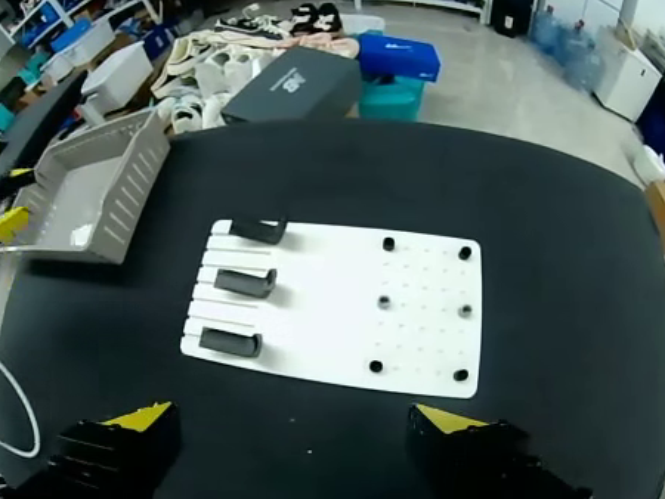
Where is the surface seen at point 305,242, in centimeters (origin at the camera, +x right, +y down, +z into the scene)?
(-2.8, -0.7, 32.6)

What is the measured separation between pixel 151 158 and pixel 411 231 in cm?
37.8

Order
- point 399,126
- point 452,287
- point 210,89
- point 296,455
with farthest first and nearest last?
1. point 210,89
2. point 399,126
3. point 452,287
4. point 296,455

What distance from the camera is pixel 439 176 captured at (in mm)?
359

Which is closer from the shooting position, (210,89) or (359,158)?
(359,158)

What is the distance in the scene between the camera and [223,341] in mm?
264

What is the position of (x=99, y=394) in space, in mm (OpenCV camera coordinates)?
(-286, 173, 274)

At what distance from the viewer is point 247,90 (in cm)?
67.4

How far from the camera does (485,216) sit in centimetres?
33.0

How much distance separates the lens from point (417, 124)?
402mm

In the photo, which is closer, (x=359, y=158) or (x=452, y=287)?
(x=452, y=287)

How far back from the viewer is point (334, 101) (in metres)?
0.703

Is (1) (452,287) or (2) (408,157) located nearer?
(1) (452,287)

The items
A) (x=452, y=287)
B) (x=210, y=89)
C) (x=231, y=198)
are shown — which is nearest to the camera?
(x=452, y=287)

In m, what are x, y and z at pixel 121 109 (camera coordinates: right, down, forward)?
(-1.081, -0.807, 1.277)

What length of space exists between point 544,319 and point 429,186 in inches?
7.81

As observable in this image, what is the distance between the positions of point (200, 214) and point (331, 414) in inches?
11.17

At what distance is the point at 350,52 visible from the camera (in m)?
0.877

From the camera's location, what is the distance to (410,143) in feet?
1.268

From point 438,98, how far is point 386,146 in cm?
150.0

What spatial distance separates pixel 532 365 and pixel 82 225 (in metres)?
0.666

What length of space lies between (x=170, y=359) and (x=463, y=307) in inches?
12.07

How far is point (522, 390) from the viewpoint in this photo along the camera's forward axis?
244 mm
